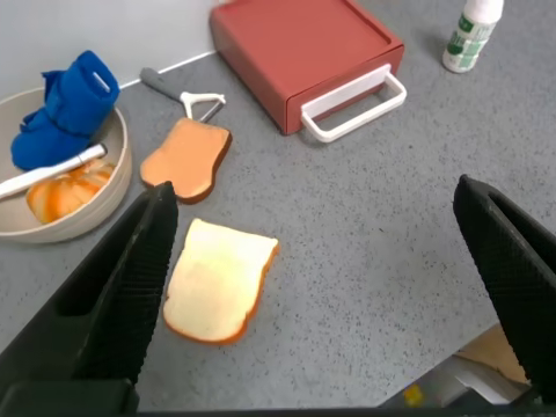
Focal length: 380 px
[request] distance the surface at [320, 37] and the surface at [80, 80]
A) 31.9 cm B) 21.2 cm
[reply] A
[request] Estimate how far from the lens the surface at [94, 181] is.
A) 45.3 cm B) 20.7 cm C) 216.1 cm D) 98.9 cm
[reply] A
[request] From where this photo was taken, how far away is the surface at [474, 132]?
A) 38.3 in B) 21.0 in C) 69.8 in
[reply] B
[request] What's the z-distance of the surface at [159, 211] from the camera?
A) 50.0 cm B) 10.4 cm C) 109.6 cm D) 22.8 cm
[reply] B
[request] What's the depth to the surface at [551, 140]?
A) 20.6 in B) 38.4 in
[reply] A
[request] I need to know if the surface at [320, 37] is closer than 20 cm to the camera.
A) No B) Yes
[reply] A
